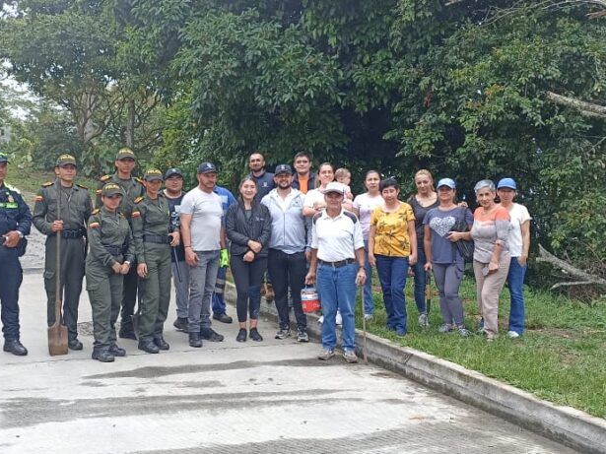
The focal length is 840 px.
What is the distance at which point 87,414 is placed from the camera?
5949 mm

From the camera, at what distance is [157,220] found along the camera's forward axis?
816 centimetres

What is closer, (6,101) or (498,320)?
(498,320)

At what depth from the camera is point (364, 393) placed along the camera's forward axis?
270 inches

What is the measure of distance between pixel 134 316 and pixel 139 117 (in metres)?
16.4

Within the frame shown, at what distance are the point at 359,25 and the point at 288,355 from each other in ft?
19.1

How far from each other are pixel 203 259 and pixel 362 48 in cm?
505

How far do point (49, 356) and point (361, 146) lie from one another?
752 cm

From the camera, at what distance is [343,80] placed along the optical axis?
12155 mm

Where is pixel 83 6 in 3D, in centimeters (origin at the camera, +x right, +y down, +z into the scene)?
(-590, -593, 2234)

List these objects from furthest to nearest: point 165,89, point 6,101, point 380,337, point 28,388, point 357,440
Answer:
1. point 6,101
2. point 165,89
3. point 380,337
4. point 28,388
5. point 357,440

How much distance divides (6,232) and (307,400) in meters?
3.21

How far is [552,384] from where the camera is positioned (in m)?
6.42

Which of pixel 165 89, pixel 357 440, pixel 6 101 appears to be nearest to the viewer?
pixel 357 440

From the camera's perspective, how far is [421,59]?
1203 centimetres

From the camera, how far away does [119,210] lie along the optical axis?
7.92 meters

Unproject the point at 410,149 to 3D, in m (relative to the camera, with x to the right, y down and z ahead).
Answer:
(1.53, -1.11, 12.11)

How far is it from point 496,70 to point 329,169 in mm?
3602

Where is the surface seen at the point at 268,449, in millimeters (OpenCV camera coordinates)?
(-219, 1412, 5332)

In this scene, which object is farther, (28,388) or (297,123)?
(297,123)

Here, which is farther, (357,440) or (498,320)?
(498,320)

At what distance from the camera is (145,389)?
6702 millimetres

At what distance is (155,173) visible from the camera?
8.16 metres
